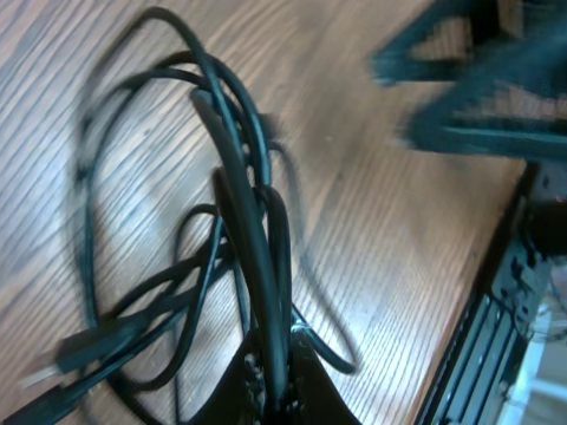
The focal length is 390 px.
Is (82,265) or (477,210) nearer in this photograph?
(82,265)

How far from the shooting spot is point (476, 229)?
16.90 inches

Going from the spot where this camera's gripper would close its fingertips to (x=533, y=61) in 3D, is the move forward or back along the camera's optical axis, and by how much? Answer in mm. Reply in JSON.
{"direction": "forward", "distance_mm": 30}

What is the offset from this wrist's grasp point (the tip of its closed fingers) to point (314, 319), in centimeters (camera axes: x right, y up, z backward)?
(2.9, -6.3, -25.3)

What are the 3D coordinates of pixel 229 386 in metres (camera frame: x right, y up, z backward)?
(-0.009, -0.029, -0.064)

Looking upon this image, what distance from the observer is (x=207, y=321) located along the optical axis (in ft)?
1.028

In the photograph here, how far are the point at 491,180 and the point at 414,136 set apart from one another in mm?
359

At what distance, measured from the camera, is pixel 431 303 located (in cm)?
39.6

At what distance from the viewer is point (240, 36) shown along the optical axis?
1.152ft

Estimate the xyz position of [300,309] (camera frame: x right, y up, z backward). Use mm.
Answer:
(15, -87, -345)

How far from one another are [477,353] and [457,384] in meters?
0.038

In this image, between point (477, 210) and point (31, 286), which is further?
point (477, 210)

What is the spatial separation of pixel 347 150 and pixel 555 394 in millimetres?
1587

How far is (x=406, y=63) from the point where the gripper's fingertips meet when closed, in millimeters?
193

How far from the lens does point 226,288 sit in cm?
32.2

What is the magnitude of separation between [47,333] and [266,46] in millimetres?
300

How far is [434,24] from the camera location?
0.213 metres

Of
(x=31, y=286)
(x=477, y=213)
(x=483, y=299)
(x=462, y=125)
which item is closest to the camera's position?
(x=462, y=125)

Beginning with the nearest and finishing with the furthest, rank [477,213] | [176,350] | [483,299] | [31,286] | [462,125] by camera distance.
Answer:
[462,125]
[31,286]
[176,350]
[483,299]
[477,213]

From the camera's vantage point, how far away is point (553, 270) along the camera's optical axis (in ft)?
1.355

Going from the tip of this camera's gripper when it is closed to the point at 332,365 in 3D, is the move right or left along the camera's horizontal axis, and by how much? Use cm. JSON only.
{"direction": "right", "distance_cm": 4.6}

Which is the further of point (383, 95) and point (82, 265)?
point (383, 95)

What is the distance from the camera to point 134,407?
0.940ft

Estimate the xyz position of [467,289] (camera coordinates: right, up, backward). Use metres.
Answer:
(0.199, -0.084, -0.414)

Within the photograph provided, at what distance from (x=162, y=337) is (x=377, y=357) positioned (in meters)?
0.201

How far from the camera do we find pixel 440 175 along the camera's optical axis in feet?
1.373

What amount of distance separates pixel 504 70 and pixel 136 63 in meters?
0.281
